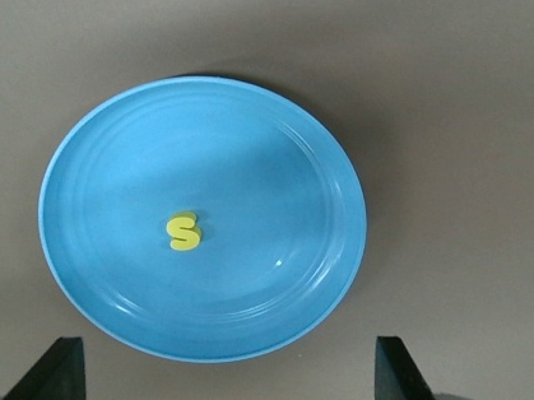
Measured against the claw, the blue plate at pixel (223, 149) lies left.
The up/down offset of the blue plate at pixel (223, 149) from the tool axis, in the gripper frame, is 0.06m up.
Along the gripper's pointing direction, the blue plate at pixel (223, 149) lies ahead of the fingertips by 0.14m.
